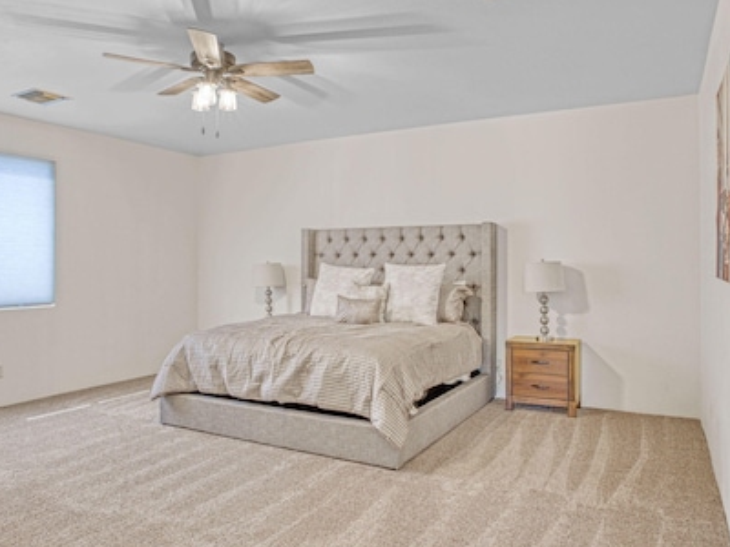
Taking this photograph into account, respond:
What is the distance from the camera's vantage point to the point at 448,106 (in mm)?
4789

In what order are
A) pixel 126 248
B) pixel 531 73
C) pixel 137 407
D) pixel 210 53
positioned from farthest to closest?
pixel 126 248 → pixel 137 407 → pixel 531 73 → pixel 210 53

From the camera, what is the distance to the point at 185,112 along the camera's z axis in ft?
15.7

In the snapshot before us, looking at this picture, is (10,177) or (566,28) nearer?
(566,28)

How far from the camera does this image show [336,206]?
597 centimetres

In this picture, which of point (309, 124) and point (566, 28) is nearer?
point (566, 28)

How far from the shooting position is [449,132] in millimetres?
5382

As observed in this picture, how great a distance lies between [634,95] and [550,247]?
52.3 inches

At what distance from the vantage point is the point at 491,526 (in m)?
2.72

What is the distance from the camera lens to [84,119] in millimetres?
5040

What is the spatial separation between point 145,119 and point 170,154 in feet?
4.60

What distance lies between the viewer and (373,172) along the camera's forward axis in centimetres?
575

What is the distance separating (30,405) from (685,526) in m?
4.86

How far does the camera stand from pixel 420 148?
217 inches

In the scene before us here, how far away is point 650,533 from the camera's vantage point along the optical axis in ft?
8.70

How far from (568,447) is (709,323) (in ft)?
3.78

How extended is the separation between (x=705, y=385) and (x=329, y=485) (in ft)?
8.50

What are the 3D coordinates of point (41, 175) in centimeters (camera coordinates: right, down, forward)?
(-296, -89, 515)

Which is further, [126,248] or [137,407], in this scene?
[126,248]

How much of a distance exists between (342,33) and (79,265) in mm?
3694

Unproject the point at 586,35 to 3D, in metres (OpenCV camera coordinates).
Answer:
(1.25, -1.35, 3.32)

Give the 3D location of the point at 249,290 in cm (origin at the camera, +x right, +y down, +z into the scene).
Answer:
(-132, 19, 650)

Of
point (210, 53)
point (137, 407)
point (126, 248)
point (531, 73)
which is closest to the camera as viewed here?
point (210, 53)
